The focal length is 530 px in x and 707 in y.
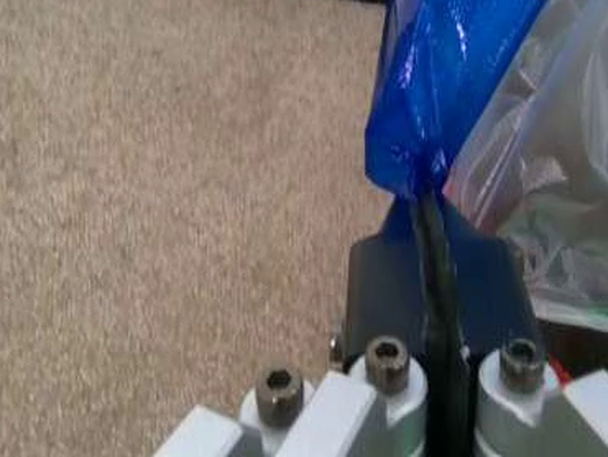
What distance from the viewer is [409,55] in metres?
0.122

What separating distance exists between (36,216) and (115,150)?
0.201 ft

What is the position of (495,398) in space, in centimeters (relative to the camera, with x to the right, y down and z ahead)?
(3.1, 2.1, 8.3)

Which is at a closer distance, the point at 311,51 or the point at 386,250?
the point at 386,250

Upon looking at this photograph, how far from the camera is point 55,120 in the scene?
1.338 feet

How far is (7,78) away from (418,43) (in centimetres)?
38.6

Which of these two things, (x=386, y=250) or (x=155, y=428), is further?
(x=155, y=428)

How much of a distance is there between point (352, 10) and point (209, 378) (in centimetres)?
29.7

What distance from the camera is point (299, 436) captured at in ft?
0.243

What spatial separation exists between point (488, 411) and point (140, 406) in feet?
0.904

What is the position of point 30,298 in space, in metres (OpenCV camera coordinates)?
(-0.163, 0.032, 0.347)

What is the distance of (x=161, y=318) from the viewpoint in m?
0.351

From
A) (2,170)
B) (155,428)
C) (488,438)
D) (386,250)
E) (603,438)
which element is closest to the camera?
(603,438)

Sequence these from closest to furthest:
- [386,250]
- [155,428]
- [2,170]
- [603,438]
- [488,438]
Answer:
1. [603,438]
2. [488,438]
3. [386,250]
4. [155,428]
5. [2,170]

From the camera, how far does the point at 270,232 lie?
0.388 metres

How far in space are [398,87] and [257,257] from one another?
0.262 meters

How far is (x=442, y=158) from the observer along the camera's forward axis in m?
0.127

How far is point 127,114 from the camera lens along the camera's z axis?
41.8 centimetres

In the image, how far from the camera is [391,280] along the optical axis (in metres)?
0.109

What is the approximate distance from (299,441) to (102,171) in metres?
0.352

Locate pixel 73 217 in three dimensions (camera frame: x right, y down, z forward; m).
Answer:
(-0.150, -0.005, 0.375)

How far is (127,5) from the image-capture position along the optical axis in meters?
0.467

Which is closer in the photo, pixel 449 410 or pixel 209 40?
pixel 449 410
